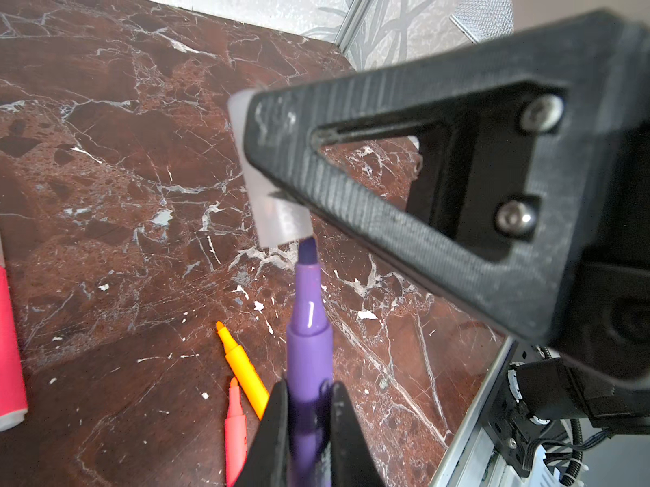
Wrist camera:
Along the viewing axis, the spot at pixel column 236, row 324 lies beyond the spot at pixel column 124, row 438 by 7.2 centimeters.
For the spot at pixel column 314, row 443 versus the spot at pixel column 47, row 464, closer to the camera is the spot at pixel column 314, row 443.
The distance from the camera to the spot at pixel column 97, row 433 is 16.9 centimeters.
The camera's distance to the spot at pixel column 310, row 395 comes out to 7.6 centimeters.
